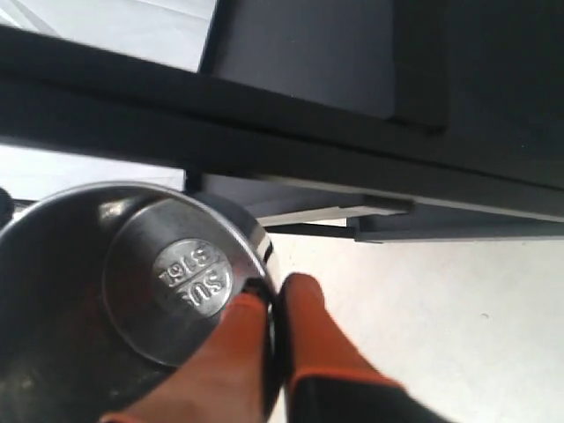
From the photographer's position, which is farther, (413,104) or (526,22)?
(526,22)

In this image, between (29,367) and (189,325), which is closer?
(29,367)

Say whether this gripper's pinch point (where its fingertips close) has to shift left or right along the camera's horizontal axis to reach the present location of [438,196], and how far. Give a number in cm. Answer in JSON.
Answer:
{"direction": "right", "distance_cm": 5.2}

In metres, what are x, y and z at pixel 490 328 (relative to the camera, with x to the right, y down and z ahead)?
(0.135, 0.087, 0.283)

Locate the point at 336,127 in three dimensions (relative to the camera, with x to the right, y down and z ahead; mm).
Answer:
(16, -19, 124)

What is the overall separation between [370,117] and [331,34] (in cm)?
4.9

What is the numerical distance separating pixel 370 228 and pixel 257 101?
0.911ft

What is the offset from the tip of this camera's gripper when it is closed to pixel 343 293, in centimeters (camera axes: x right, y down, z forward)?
(6.0, 6.3, 29.6)

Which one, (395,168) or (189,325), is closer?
(395,168)

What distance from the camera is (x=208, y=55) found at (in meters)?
0.300

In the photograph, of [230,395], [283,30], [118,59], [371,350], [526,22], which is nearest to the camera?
[230,395]

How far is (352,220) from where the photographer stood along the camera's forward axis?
1.294 ft

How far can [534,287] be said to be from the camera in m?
0.261

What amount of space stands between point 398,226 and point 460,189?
200 mm

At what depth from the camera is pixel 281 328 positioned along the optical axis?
0.104 m

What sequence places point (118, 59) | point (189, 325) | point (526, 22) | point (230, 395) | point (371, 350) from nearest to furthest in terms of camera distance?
point (230, 395) < point (118, 59) < point (189, 325) < point (526, 22) < point (371, 350)

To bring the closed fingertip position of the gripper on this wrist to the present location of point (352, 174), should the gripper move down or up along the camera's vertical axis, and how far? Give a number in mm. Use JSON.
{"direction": "up", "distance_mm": 38}

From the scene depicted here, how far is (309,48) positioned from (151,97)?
0.307 feet

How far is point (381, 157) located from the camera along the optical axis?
0.132 meters

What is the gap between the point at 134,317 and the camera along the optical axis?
0.158 m

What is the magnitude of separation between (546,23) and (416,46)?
0.172 metres

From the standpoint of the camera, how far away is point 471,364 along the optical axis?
0.960 ft

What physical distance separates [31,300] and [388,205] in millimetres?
114

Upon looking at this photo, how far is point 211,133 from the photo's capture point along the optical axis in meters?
0.108

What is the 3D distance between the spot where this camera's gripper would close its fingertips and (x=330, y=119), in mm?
55

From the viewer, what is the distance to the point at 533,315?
260mm

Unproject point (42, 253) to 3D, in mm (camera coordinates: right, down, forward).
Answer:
(-72, 18, 133)
